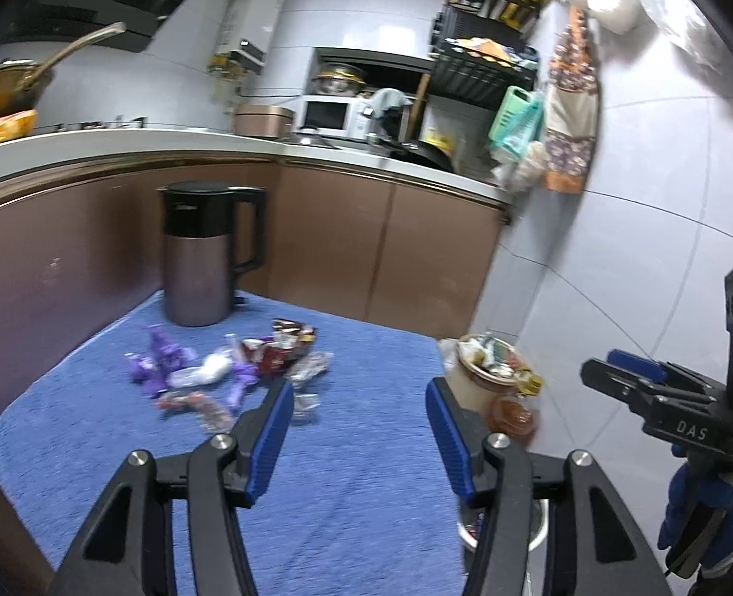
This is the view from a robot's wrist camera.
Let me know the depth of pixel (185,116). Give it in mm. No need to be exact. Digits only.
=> 1019
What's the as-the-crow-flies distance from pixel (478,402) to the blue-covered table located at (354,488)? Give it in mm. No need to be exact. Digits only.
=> 730
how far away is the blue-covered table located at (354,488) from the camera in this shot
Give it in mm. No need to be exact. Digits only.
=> 268
